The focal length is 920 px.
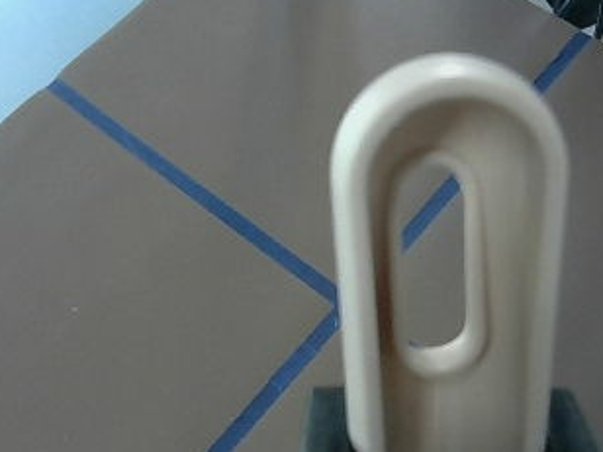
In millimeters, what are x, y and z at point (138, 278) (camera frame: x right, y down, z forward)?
(-90, 29, 515)

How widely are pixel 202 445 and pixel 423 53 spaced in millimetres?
270

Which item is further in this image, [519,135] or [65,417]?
[65,417]

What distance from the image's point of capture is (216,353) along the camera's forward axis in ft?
1.61

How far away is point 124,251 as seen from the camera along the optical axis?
52.4 centimetres

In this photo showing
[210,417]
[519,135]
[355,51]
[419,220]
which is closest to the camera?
[519,135]

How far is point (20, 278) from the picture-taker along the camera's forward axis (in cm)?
52.2

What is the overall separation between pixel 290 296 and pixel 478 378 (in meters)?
0.36

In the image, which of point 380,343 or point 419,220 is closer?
point 380,343

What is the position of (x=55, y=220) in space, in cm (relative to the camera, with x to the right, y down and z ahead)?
(-14.0, -0.4, 53.7)

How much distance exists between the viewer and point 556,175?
0.12m

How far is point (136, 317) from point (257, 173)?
0.354ft

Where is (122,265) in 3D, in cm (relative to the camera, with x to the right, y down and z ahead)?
(-9.9, 2.2, 52.0)

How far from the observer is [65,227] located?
53.4 centimetres

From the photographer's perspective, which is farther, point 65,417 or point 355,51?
point 355,51

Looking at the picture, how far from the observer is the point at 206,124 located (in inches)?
21.93

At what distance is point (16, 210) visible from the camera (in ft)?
1.78

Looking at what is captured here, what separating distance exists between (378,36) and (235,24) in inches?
3.63

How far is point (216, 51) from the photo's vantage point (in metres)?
0.58

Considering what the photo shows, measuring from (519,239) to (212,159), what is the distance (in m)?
0.43

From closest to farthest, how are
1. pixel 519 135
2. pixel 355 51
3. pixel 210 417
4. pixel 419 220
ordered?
pixel 519 135
pixel 210 417
pixel 419 220
pixel 355 51

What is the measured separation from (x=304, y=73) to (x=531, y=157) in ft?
1.50

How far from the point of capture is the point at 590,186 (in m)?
0.51
